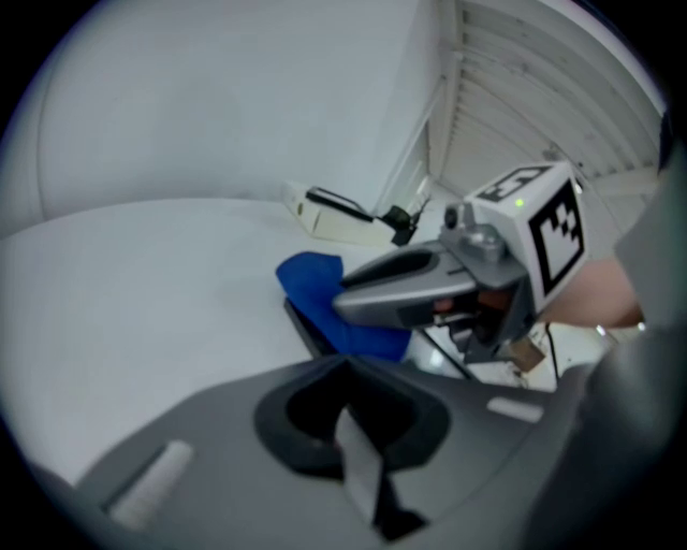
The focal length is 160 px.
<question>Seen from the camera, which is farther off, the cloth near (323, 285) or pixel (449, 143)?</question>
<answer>pixel (449, 143)</answer>
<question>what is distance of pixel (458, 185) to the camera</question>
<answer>339 centimeters</answer>
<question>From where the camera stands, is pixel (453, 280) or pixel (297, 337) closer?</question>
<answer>pixel (453, 280)</answer>
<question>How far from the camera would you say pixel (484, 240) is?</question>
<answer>9 centimeters</answer>
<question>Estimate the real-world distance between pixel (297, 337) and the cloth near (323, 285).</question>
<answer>5 centimeters</answer>
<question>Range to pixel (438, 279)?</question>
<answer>10 centimeters</answer>
